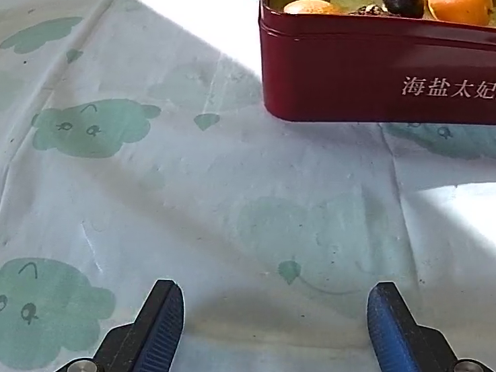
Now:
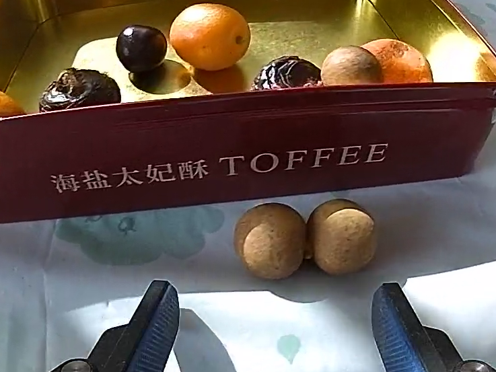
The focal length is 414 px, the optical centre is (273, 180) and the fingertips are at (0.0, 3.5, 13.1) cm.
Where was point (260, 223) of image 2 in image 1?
out of view
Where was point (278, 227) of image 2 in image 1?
out of view
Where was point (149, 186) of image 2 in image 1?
[471, 100]
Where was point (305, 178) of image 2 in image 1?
out of view
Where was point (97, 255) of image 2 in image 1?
[434, 150]
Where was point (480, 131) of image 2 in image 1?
out of view
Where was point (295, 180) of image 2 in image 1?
out of view
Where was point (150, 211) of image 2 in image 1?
[459, 124]
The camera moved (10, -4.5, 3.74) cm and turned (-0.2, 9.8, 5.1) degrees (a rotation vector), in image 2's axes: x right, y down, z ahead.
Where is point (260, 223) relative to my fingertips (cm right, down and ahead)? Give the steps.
In image 1: out of view, so can't triangulate
Depth by eye: about 12.8 cm
Right of the camera = (x - centre x) * depth / focal length = (260 - 273) * 12.8 / 414 = -0.4 cm
Down from the camera = (y - centre y) * depth / focal length = (223 - 180) * 12.8 / 414 = 1.3 cm
Offset = (right, down, depth) - fingertips = (-0.4, 1.3, 12.8) - (0.0, 3.5, 13.1) = (-0.4, -2.2, -0.3) cm
Between the fingers? no
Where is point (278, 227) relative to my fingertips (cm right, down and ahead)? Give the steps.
In image 1: out of view, so can't triangulate
Depth by eye: about 12.7 cm
Right of the camera = (x - centre x) * depth / focal length = (278 - 273) * 12.7 / 414 = 0.2 cm
Down from the camera = (y - centre y) * depth / focal length = (227 - 180) * 12.7 / 414 = 1.4 cm
Offset = (right, down, depth) - fingertips = (0.2, 1.4, 12.7) - (0.0, 3.5, 13.1) = (0.2, -2.1, -0.4) cm
Between the fingers? no
